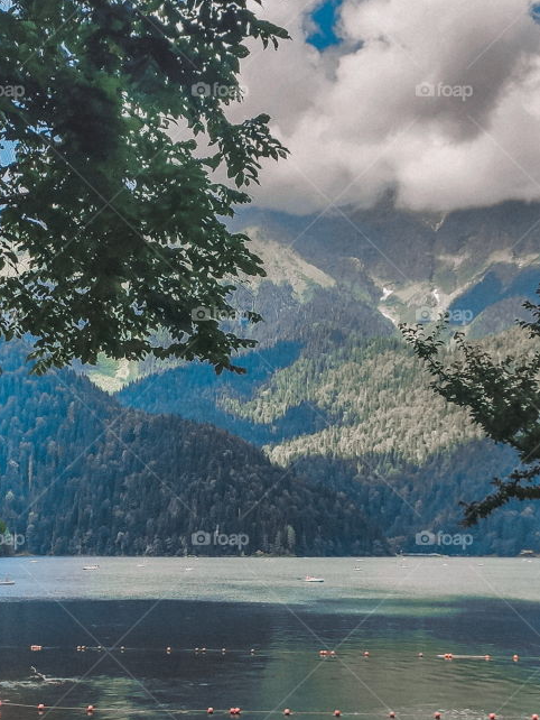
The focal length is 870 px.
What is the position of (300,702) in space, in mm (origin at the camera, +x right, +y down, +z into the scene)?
(1855, 20182, 49581)

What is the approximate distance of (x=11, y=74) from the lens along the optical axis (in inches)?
342

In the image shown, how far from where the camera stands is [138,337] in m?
10.6

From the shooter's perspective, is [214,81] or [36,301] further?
[214,81]

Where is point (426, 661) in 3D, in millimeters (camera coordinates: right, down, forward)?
(12421, 23940, 67966)

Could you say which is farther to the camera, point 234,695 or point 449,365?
point 234,695

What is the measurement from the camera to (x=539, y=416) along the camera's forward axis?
10.6 meters

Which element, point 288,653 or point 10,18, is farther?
point 288,653

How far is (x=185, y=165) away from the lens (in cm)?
909

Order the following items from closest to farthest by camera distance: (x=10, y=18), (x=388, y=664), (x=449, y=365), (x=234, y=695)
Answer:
(x=10, y=18) → (x=449, y=365) → (x=234, y=695) → (x=388, y=664)

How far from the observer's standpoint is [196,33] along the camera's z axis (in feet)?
38.0

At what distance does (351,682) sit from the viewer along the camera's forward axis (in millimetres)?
57085

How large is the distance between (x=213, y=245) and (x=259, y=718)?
41.0m

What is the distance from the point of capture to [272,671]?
203ft

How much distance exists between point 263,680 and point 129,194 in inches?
2133

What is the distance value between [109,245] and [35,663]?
2443 inches

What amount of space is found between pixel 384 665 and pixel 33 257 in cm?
6146

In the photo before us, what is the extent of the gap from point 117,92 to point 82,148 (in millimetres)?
647

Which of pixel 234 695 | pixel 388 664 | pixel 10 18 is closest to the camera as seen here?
pixel 10 18

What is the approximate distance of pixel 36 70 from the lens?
881 cm

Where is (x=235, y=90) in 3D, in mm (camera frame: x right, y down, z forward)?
(-471, -3408, 11735)

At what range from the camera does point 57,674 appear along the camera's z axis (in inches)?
2276

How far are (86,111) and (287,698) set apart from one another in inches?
1890
